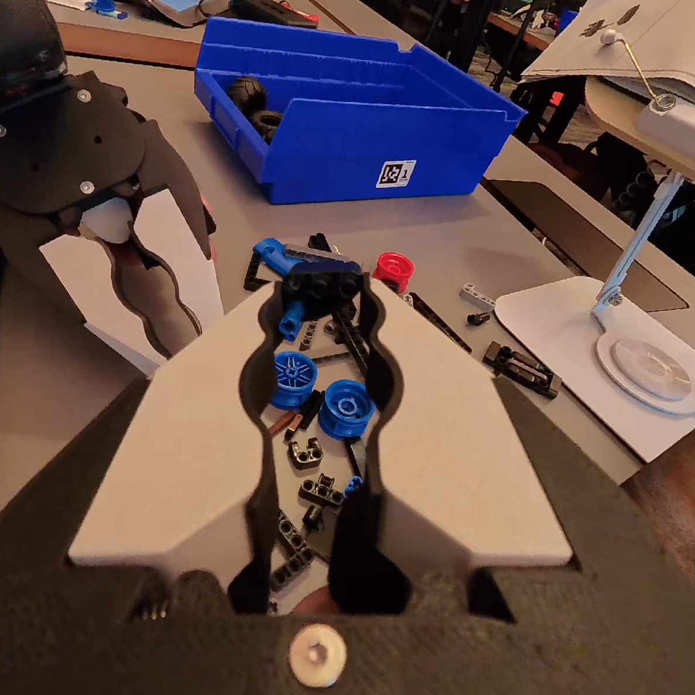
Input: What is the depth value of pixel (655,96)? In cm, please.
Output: ~29.6 cm
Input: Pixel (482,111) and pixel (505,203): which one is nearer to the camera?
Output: Pixel (482,111)
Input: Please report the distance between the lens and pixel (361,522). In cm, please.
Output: ~23.7 cm
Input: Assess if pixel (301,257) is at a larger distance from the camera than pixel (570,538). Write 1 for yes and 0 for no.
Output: 1
